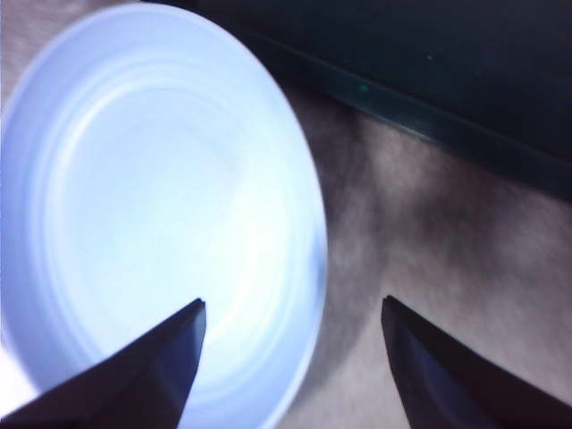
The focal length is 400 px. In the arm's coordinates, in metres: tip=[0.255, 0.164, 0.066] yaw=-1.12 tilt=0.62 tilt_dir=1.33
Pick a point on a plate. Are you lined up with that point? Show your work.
Plate: at (162, 188)
Where the gripper would land if it went straight down: (340, 291)
Offset right in the image ≈ -0.090 m
Offset up in the image ≈ 0.041 m
Image right, in the arm's axes = (cos(yaw), sin(yaw)) = (cos(-1.12), sin(-1.12)) = (0.436, -0.900)
Image up, in the arm's axes = (-sin(yaw), cos(yaw)) = (0.900, 0.436)
Move = offset right × image right + offset up × image up = -0.090 × (0.436, -0.900) + 0.041 × (0.900, 0.436) = (-0.002, 0.099) m
New position = tip + move = (0.255, 0.164) + (-0.002, 0.099) = (0.253, 0.263) m
Distance to move = √((-0.002)² + 0.099²) = 0.099 m
Lined up (within 0.02 m)? 0.099 ≥ 0.02, so no
